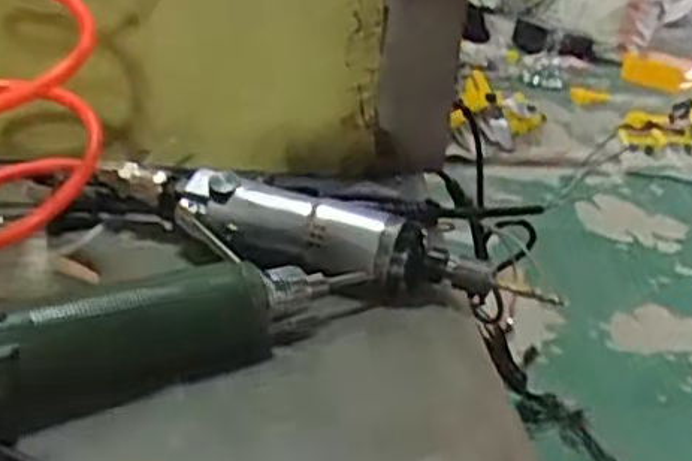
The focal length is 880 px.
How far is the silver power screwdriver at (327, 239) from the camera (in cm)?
49.7
